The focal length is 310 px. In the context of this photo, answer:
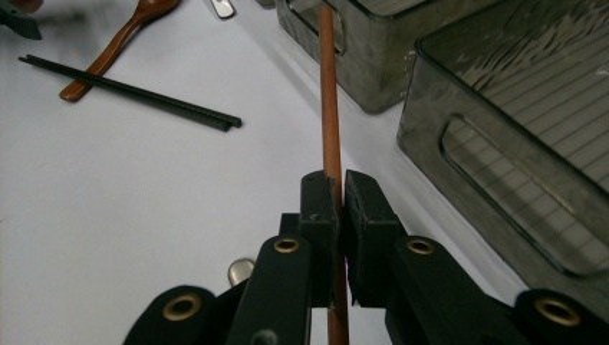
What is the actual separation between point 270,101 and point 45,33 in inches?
11.36

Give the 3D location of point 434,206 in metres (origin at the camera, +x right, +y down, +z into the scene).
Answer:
(0.077, 0.020, 0.185)

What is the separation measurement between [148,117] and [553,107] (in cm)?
29.9

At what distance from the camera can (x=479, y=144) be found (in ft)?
0.659

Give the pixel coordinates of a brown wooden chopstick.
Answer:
[329, 92]

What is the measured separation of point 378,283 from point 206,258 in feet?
0.445

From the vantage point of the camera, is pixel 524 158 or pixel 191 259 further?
pixel 191 259

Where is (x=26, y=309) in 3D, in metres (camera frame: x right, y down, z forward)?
(-0.161, 0.080, 0.181)

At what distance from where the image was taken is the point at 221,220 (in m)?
0.196

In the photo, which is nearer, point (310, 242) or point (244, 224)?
point (310, 242)

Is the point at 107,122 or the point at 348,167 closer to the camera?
the point at 348,167

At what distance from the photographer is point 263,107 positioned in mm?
243

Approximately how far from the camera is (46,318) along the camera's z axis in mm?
177

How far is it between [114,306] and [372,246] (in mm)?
171

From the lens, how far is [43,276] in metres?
0.190

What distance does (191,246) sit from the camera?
0.620ft

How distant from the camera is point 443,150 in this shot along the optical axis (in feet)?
0.545

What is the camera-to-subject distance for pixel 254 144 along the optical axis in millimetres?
225
